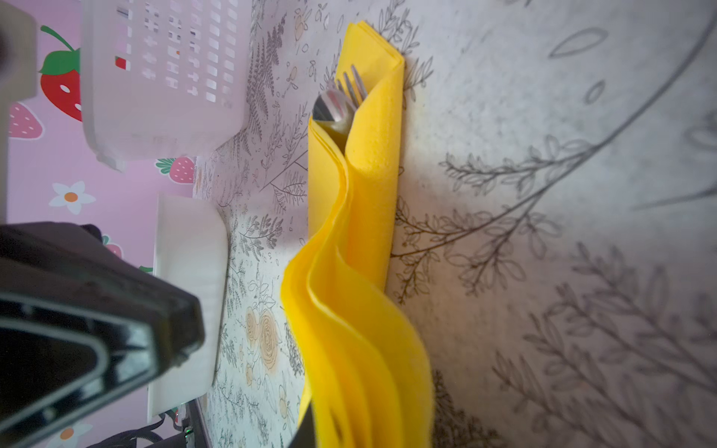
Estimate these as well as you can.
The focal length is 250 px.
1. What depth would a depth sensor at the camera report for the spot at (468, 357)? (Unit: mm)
69 mm
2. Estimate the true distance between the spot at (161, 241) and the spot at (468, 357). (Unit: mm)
271 mm
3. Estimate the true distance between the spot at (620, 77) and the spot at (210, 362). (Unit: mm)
391 mm
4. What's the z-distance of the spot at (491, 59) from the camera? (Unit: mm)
67 mm
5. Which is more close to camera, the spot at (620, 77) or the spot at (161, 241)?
the spot at (620, 77)
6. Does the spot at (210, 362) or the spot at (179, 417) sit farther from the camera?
the spot at (179, 417)
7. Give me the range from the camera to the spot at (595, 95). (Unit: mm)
51 mm
